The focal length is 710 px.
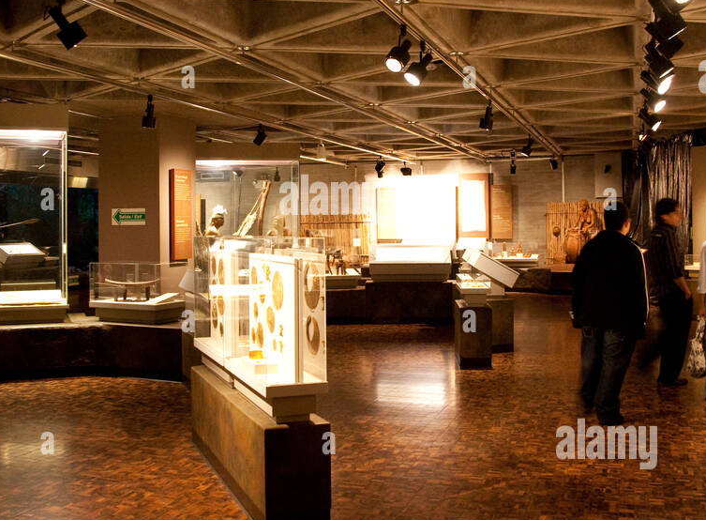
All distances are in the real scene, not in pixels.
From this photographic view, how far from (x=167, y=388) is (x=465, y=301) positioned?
360cm

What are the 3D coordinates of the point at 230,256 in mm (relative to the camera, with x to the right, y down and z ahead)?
(-815, -23, 4680)

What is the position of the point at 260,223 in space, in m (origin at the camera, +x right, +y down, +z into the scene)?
(-1.48, -0.58, 11.26)

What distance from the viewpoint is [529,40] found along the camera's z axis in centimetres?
650

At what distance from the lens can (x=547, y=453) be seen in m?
5.13

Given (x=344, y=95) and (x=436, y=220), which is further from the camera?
(x=436, y=220)

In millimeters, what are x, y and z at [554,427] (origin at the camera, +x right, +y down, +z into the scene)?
(1617, 1343, 5799)

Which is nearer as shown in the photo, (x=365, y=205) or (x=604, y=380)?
(x=604, y=380)

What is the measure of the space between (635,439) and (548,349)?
4.16 m

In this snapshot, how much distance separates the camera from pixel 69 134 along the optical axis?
12.4 m

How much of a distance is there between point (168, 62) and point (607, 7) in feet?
14.4

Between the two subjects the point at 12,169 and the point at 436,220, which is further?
the point at 436,220

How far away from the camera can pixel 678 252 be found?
6910 mm

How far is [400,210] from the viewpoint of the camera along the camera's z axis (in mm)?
17869

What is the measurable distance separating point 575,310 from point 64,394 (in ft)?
16.5

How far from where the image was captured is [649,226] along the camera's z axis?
1611cm

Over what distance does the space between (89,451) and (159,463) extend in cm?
67

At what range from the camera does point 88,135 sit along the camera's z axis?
497 inches

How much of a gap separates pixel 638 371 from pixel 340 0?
212 inches

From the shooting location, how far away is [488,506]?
13.6ft

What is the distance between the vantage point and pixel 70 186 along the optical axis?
16.9m

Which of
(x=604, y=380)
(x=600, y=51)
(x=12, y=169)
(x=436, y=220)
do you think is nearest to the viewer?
(x=604, y=380)

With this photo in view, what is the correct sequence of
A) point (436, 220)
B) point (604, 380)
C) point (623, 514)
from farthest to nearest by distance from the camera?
point (436, 220)
point (604, 380)
point (623, 514)
